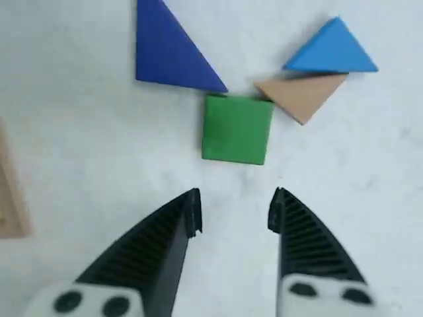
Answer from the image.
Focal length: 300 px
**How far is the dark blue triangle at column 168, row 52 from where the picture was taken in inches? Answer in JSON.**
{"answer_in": 5.7}

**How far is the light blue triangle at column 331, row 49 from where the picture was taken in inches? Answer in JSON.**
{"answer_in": 5.5}

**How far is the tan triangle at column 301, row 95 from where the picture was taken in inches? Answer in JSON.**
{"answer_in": 5.9}

